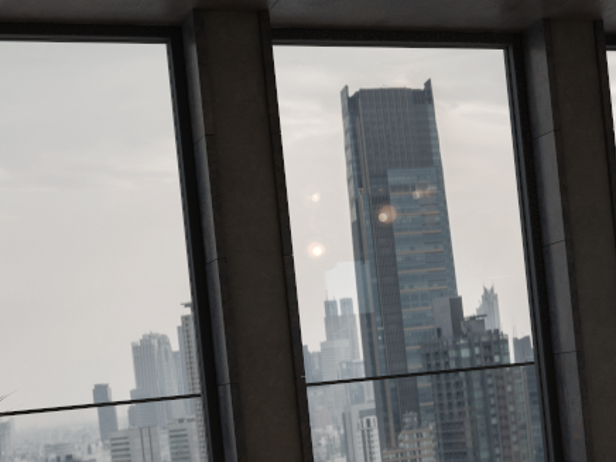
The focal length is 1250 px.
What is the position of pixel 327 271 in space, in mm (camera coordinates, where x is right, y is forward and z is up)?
(101, 6535, -215)

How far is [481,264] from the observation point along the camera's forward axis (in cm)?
682

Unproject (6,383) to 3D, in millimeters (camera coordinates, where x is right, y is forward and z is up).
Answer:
(-1410, 5961, -722)

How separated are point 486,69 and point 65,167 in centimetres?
237

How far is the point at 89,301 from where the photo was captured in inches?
242

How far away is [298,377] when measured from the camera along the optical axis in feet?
20.0

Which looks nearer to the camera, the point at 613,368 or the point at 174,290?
the point at 174,290

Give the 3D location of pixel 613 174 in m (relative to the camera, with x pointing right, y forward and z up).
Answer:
(1.68, 6.82, 0.31)

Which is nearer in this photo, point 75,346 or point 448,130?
point 75,346

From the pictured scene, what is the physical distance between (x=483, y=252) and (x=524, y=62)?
3.58ft

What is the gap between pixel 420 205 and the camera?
6757mm

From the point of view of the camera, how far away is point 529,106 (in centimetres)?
700

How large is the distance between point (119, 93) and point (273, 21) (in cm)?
86

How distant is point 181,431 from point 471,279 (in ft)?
5.87

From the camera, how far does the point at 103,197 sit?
6.24 m

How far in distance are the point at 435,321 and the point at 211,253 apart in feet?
4.32

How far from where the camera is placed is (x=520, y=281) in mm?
6878

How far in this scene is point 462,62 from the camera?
6.97 meters

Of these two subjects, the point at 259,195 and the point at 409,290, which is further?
the point at 409,290

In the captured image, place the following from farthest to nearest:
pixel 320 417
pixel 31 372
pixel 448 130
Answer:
pixel 448 130, pixel 320 417, pixel 31 372

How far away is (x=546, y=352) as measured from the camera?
6.81 metres

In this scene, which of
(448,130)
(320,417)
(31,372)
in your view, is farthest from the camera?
(448,130)

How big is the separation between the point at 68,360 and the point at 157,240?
0.73 m
